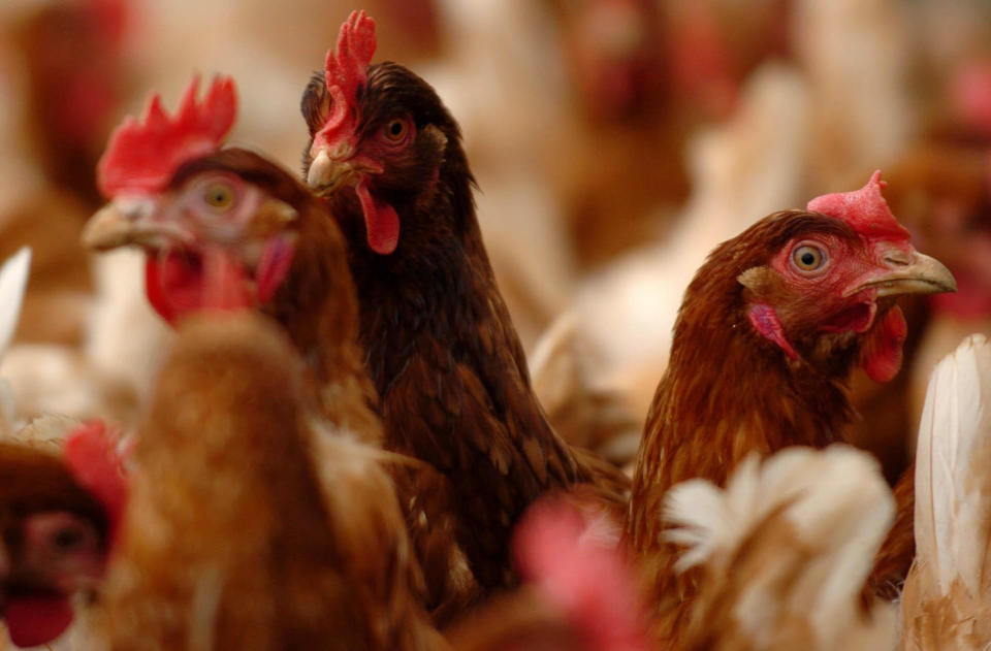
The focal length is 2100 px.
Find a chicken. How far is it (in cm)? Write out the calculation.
Pixel: (434, 310)
Edge pixels: (343, 29), (512, 582)
Apparent size = sqrt((512 - 343)**2 + (582 - 29)**2) = 578 px
Physical size ~ 20.0 cm
Distance from the camera = focal length * physical size / apparent size = 2100 * 20.0 / 578 = 72.7 cm
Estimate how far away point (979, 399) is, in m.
0.697
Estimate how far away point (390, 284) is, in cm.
72.9
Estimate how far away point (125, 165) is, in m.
0.617
